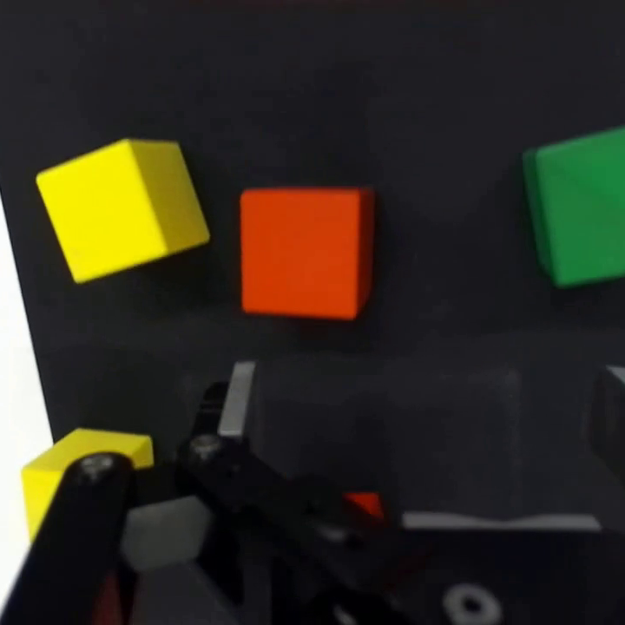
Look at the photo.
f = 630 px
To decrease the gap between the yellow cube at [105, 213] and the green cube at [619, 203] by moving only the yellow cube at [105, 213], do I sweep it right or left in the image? right
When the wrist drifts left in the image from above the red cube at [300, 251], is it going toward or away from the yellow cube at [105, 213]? toward
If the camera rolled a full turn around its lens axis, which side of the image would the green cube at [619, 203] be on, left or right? right
